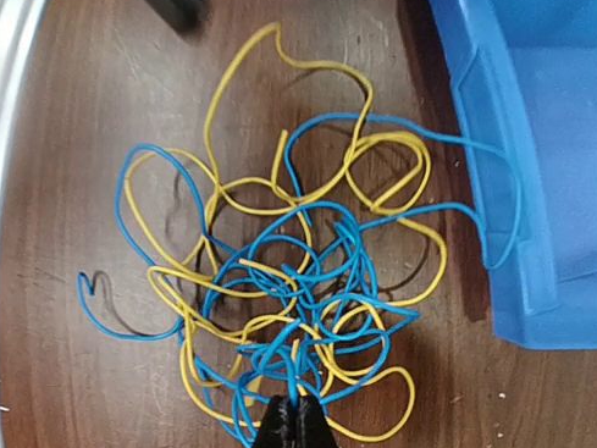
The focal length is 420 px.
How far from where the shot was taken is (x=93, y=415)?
0.182 metres

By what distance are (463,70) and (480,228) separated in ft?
0.216

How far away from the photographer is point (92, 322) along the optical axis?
18.7cm

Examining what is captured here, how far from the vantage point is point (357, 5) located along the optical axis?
199mm

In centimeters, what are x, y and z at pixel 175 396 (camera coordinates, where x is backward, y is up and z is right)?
(-18.3, -8.4, -5.9)

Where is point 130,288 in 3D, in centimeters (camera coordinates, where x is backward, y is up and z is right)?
(-18.8, -3.2, -8.1)

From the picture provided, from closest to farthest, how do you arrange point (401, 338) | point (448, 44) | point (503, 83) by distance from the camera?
point (503, 83)
point (448, 44)
point (401, 338)

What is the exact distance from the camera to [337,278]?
0.181 m

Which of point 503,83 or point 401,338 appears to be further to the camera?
point 401,338

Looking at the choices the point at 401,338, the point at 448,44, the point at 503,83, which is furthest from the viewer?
the point at 401,338

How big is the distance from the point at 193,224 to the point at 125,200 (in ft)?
0.125

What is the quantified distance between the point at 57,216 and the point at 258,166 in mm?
111

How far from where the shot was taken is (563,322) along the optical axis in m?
0.115

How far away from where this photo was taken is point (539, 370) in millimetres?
177

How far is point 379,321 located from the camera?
178 mm

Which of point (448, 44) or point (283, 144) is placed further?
point (283, 144)

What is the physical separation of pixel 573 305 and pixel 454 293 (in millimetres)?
65

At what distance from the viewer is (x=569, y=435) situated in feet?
0.565

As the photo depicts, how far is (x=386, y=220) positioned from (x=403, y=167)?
0.027 meters

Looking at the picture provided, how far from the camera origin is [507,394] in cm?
17.7

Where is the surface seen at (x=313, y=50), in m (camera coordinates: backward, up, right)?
(-0.197, 0.087, 0.008)

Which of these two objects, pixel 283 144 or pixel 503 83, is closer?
pixel 503 83

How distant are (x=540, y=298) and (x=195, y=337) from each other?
14.6cm
